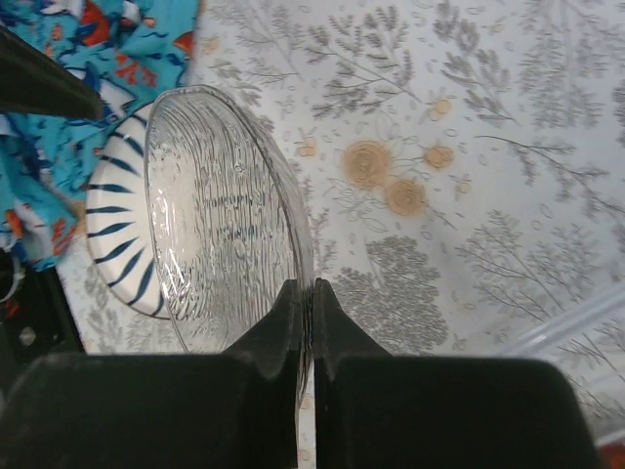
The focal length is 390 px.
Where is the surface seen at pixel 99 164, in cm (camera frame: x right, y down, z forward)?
(-20.9, -7.2, 37.2)

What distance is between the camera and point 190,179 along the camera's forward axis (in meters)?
0.197

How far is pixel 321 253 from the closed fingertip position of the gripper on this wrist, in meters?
0.166

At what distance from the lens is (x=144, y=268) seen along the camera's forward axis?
1.182ft

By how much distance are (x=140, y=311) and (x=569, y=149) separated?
36.7 centimetres

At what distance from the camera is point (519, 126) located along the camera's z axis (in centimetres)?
27.2

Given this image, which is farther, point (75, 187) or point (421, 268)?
point (75, 187)

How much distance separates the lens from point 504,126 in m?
0.275

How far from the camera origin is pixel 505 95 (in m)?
0.276

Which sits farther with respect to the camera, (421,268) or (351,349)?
(421,268)

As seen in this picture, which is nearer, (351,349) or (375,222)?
(351,349)

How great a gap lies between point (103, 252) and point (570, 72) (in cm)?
41.9

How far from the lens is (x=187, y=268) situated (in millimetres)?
211

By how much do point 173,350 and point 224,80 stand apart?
25.5 cm

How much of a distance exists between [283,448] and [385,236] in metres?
0.244

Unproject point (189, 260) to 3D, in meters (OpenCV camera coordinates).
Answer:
(-0.067, 0.012, 0.208)

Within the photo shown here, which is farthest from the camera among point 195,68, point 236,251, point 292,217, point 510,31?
point 195,68

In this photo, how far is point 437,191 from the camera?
0.287 m

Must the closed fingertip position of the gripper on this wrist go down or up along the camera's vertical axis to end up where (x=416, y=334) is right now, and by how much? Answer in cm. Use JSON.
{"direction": "down", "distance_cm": 5.3}

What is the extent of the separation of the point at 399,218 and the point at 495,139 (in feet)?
0.291

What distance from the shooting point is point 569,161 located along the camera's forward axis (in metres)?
0.260

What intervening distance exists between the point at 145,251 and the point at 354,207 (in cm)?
20.2

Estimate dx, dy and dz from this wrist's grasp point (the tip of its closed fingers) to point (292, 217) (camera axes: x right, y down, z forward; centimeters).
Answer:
(-0.7, -2.8, 0.3)

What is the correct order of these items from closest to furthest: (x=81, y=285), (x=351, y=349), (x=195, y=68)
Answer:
(x=351, y=349)
(x=195, y=68)
(x=81, y=285)

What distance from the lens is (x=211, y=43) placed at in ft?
1.182

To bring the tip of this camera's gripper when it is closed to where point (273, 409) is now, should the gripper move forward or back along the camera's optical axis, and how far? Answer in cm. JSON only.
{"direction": "back", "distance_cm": 9.9}

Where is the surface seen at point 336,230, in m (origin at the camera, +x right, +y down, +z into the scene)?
(0.019, -0.007, 0.311)
